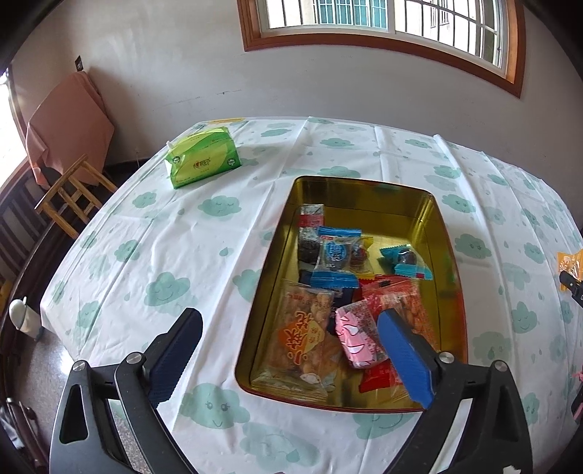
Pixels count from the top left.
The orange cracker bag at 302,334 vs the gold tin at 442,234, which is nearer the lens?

the orange cracker bag

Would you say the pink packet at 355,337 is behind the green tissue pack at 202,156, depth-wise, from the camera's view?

nope

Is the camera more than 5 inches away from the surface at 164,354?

nope

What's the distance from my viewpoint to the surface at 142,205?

~0.353 meters

